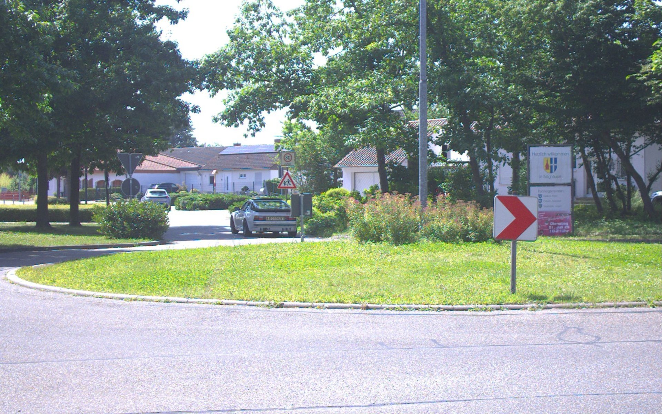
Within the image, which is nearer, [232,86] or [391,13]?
[391,13]

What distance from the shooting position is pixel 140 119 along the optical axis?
4007 centimetres

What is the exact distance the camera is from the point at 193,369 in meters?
9.21

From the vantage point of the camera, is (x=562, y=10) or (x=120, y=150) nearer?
(x=562, y=10)

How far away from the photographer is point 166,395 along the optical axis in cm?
829

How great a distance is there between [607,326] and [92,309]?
18.7ft

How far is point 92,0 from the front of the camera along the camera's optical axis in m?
40.4

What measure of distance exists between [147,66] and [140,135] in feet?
11.8

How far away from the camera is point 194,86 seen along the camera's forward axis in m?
40.4

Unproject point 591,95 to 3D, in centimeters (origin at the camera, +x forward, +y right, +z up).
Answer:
(3771, 837, 340)

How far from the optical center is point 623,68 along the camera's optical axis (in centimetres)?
3715

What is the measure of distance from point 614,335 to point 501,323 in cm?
127

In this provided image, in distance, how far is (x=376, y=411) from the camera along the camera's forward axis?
777 cm

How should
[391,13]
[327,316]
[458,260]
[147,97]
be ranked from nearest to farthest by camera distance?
[327,316] → [458,260] → [391,13] → [147,97]

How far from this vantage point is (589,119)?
41.9 metres

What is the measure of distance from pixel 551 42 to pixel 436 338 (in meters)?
28.4

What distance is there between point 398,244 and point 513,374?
31.8 ft

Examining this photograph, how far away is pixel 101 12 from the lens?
42.0 m

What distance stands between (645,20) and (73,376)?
2901cm

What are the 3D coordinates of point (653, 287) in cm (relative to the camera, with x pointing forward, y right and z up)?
(1455, 400, -103)

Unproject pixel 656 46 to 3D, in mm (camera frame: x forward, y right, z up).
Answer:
(34813, 9656, 4563)

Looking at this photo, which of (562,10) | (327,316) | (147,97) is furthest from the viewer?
(147,97)

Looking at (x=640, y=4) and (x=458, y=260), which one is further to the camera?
(x=640, y=4)
